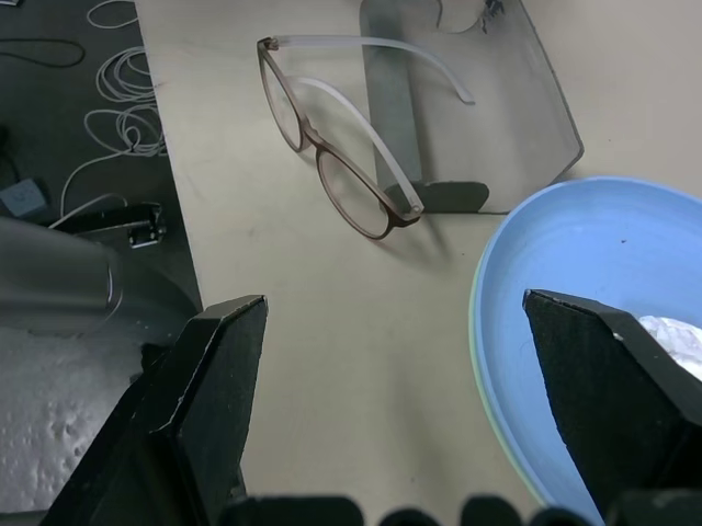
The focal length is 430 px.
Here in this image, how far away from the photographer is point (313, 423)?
18.6cm

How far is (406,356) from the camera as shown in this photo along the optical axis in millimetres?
203

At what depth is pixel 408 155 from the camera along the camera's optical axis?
23.8 cm

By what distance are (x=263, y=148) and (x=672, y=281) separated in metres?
0.233

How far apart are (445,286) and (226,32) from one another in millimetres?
209

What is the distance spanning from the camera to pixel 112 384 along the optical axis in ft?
2.877

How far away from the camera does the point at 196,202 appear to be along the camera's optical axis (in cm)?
22.4

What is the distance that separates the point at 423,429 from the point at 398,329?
0.151ft

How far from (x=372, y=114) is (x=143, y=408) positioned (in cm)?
22.7

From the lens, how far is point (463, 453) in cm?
18.8

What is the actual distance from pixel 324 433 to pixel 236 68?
214 millimetres

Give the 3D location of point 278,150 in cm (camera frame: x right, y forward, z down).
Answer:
(-3.7, 24.1, -6.3)

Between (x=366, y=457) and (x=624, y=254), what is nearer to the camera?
(x=366, y=457)

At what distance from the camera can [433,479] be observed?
0.182 meters

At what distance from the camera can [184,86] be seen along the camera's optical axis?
25.3 cm

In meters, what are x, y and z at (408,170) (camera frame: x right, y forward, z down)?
(0.035, 0.233, -0.050)

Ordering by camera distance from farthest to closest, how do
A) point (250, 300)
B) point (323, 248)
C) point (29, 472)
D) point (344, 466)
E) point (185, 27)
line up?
1. point (29, 472)
2. point (185, 27)
3. point (323, 248)
4. point (344, 466)
5. point (250, 300)

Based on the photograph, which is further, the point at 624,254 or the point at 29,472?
the point at 29,472

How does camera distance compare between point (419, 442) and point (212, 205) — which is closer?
point (419, 442)

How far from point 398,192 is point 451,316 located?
0.069 meters

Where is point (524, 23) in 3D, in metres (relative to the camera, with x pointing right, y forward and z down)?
(0.125, 0.295, -0.165)

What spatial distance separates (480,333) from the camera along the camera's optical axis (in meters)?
0.173

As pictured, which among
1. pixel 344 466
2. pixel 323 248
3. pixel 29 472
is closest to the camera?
pixel 344 466
